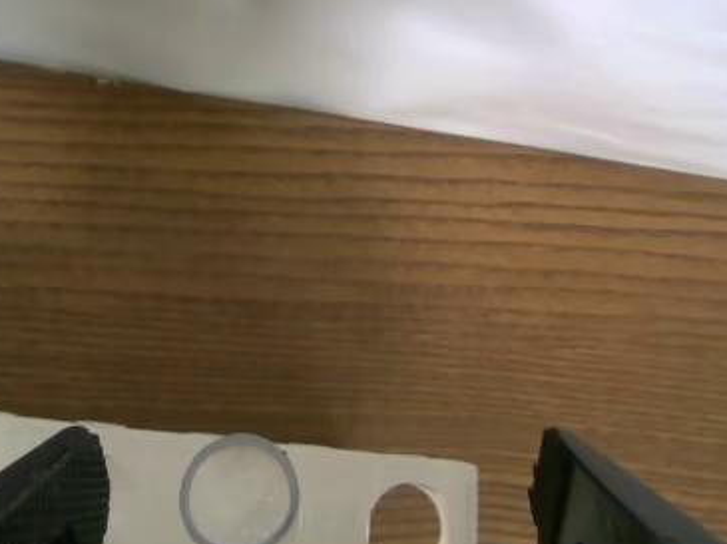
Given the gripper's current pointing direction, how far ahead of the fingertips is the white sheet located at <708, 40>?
0.159 m
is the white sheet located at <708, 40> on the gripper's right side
yes
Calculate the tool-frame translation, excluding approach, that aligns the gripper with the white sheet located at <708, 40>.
0.129 m right, then 0.038 m up
